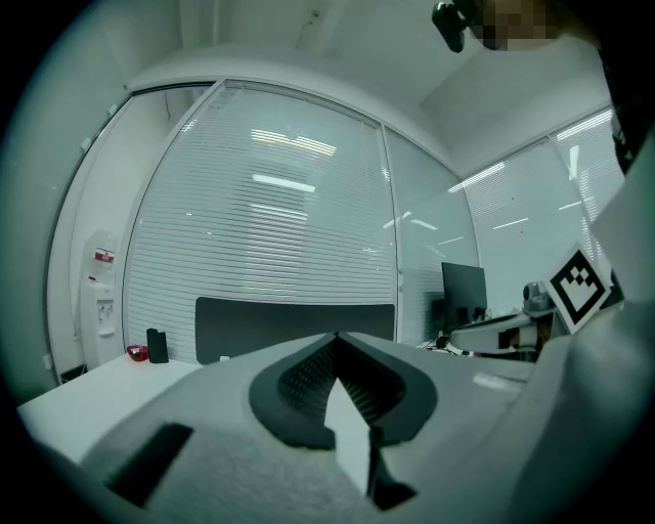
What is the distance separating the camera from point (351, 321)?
1.921 ft

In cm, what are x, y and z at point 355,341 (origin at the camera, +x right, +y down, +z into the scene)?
(1.7, 5.4, 9.5)

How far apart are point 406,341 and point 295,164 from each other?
1054mm

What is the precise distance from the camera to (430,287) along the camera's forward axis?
84.9 centimetres

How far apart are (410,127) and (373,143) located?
77.9cm

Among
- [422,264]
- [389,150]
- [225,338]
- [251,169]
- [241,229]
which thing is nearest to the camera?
[225,338]

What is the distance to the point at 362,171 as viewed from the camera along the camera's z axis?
2.591ft

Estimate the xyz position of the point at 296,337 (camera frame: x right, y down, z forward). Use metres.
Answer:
(-0.119, 0.274, 0.504)

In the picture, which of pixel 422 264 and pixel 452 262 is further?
pixel 452 262

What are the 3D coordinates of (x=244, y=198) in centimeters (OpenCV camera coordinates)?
(-34.0, -24.4, 54.1)

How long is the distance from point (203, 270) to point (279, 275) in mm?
278

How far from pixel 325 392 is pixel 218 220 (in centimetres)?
62.7

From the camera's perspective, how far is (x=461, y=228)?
3.718ft

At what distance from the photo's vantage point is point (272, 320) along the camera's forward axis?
48.6 cm

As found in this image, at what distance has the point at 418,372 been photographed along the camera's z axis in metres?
0.055

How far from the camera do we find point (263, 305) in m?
0.483

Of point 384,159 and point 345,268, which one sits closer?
point 345,268

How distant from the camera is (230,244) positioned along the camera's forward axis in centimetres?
50.1

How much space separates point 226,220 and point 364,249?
591 mm

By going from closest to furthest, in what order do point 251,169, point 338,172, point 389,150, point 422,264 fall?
point 251,169 → point 338,172 → point 422,264 → point 389,150

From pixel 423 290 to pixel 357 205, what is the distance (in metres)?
0.614

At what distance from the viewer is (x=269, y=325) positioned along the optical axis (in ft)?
1.572

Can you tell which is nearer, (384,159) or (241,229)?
(241,229)
